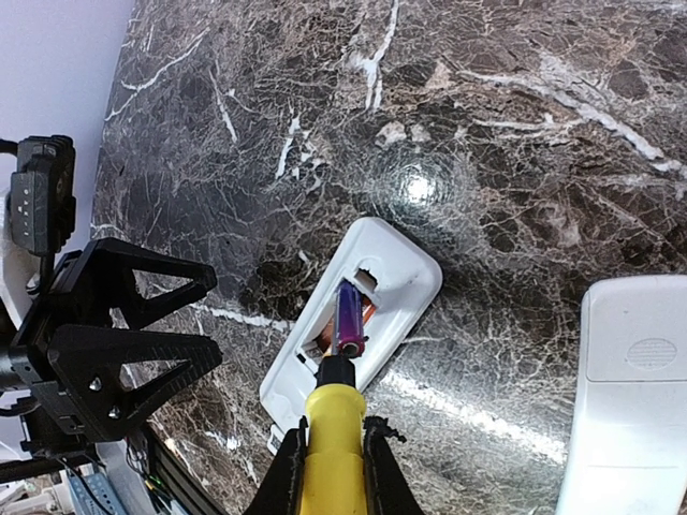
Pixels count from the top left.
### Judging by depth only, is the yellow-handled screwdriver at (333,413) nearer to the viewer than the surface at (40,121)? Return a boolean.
true

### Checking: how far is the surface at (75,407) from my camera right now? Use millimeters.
134

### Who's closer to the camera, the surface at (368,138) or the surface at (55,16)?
surface at (368,138)

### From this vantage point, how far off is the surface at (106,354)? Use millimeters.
135

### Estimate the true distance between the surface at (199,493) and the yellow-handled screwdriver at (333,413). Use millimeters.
320

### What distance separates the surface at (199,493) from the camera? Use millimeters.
307

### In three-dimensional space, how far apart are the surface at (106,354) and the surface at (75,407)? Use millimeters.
37

